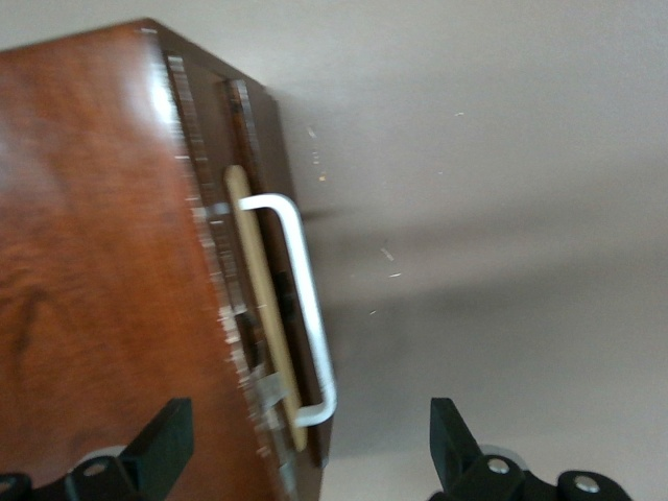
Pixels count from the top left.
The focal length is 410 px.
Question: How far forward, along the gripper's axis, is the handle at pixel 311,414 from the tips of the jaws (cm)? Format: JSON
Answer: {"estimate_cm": 9.6}

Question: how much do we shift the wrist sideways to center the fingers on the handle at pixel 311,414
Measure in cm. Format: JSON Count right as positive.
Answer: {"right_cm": -0.7}

